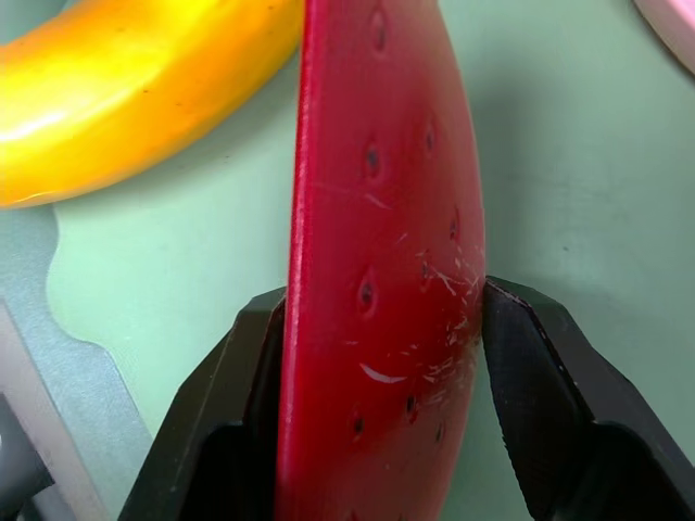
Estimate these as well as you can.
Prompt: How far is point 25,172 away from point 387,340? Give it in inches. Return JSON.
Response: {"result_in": 3.9}

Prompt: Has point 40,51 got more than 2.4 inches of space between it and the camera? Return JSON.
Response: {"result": true}

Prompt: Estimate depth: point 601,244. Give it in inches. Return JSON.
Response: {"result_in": 4.3}

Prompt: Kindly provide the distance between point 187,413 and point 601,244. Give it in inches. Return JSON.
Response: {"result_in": 4.1}

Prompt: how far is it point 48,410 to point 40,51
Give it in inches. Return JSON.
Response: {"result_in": 3.9}

